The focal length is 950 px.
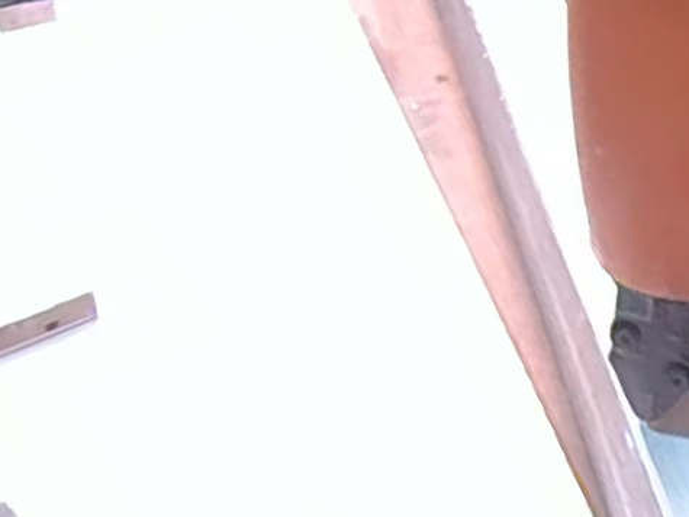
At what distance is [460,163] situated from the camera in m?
0.483

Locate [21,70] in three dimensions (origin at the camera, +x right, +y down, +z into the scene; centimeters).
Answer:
(-19.5, -11.3, 58.2)

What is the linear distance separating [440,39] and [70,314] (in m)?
0.270

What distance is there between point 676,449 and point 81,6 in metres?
0.425

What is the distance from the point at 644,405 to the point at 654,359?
22 mm

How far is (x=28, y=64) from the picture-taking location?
1.911ft

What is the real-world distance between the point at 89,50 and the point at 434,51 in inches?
8.01

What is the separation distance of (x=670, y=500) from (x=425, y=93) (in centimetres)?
28.7

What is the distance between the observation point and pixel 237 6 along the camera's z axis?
1.907 ft

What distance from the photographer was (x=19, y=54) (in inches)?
22.85

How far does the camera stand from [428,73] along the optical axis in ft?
1.753

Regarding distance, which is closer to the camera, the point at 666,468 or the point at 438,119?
the point at 666,468

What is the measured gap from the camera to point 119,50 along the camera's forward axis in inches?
22.29

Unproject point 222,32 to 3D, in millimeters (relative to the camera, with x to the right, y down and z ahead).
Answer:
(-73, -136, 579)

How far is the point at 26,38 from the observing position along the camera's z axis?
0.581m

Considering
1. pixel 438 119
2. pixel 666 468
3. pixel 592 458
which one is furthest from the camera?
pixel 438 119

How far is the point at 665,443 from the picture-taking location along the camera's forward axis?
12.02 inches

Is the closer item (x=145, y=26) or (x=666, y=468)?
(x=666, y=468)

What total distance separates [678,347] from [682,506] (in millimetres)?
56

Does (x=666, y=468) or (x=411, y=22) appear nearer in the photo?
(x=666, y=468)

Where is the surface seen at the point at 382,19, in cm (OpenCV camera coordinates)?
(2.3, -14.3, 57.0)

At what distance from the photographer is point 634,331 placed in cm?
27.8

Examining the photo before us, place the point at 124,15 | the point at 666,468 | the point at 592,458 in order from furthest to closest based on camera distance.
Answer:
the point at 124,15 → the point at 592,458 → the point at 666,468
